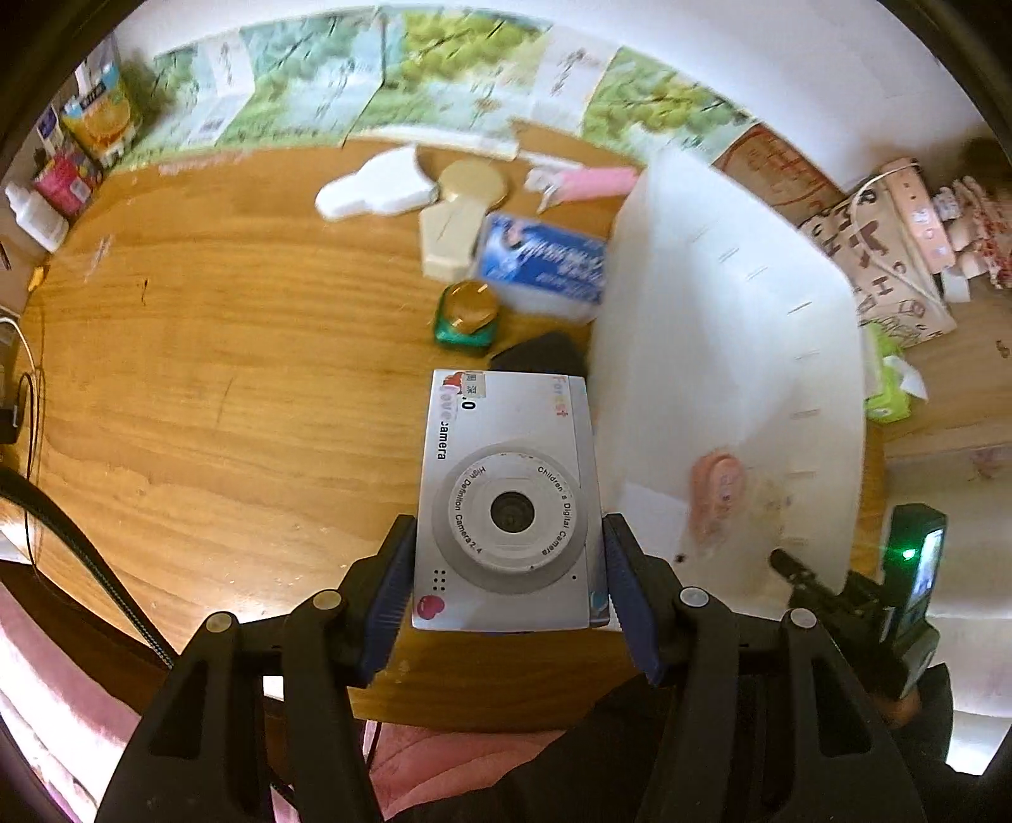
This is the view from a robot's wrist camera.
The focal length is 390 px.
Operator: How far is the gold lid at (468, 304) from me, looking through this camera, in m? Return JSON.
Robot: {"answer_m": 0.210}
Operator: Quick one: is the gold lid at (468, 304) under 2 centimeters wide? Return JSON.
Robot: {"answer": false}
